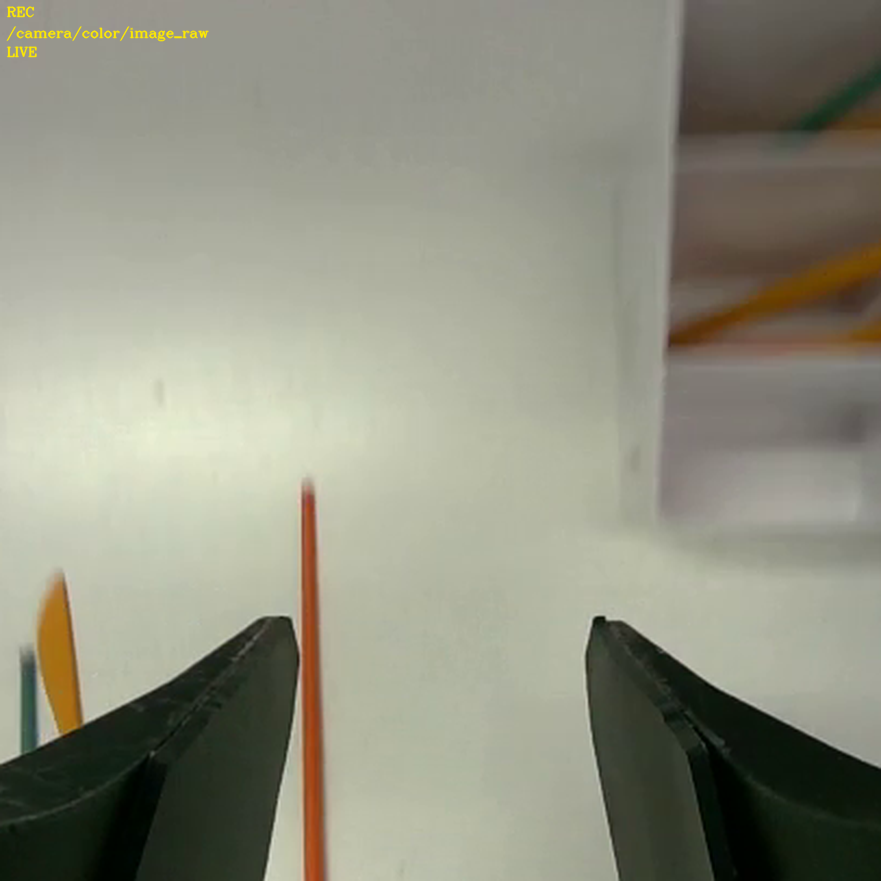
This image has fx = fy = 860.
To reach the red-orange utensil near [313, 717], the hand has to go left.
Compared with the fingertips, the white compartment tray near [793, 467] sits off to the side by 0.133 m to the right.
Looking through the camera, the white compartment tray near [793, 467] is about 0.321 m away.
